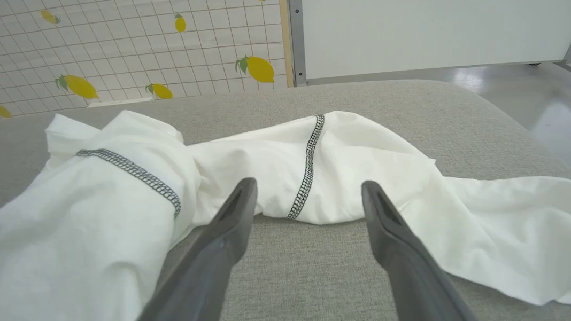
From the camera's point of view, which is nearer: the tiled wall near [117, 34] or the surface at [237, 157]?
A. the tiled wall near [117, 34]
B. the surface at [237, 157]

B.

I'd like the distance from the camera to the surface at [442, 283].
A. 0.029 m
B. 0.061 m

B.

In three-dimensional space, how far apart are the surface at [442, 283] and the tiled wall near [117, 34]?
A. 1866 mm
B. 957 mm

B.

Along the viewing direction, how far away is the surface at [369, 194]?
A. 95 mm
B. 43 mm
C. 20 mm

A.

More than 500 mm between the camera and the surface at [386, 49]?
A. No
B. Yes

B.

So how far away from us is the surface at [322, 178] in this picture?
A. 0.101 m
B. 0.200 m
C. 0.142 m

B.

